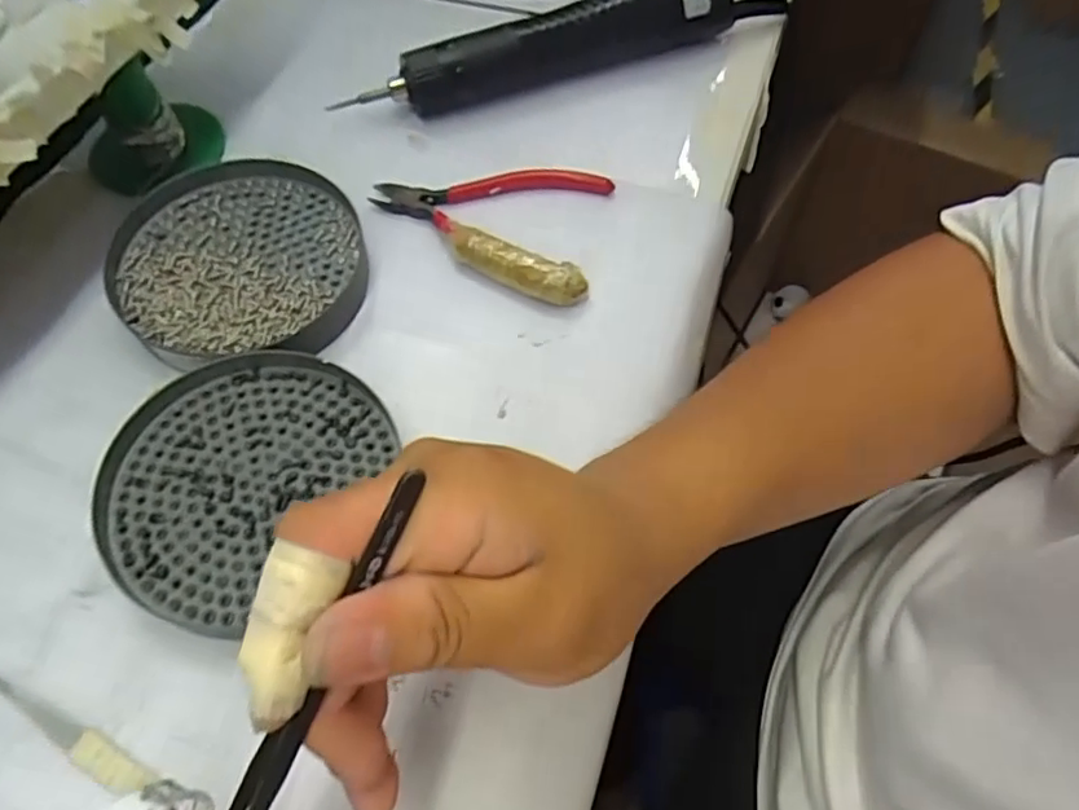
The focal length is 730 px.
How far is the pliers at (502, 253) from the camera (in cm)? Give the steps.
Opposite edges: (370, 201), (613, 183)
Physical size across the view ≈ 12.2 cm
Apparent size = sqrt((613 - 370)^2 + (201 - 183)^2) = 244 px
Depth = focal length * physical size / apparent size = 730 * 12.2 / 244 = 36.5 cm
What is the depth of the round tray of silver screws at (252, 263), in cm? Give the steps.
Opposite edges: (105, 263), (368, 263)
Physical size across the view ≈ 12.4 cm
Apparent size = 368 - 105 = 263 px
Depth = focal length * physical size / apparent size = 730 * 12.4 / 263 = 34.4 cm
